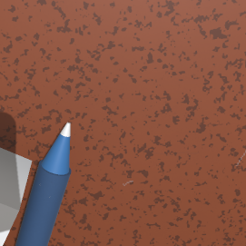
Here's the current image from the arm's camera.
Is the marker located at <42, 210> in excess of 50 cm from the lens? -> no
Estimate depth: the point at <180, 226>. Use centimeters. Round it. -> 28
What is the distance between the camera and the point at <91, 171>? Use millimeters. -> 260
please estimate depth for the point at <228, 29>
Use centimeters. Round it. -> 24
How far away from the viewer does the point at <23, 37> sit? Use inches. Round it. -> 9
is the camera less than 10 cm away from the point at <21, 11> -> no
